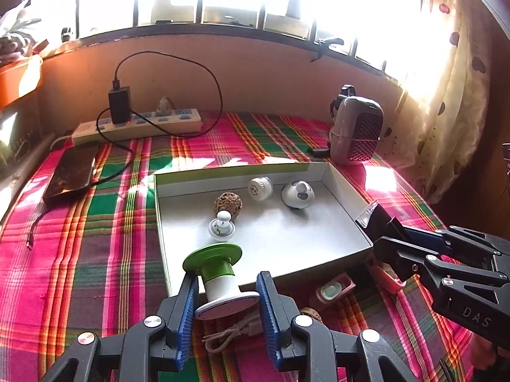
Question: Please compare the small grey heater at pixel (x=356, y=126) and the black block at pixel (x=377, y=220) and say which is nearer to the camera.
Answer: The black block

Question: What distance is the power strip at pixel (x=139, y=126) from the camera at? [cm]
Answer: 36 centimetres

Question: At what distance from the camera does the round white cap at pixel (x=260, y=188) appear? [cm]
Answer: 25 centimetres

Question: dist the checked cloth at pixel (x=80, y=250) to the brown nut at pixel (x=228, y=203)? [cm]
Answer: 17 centimetres

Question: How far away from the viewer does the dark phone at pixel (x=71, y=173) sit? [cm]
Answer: 27 centimetres

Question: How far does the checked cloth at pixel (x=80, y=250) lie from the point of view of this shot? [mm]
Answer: 200 millimetres

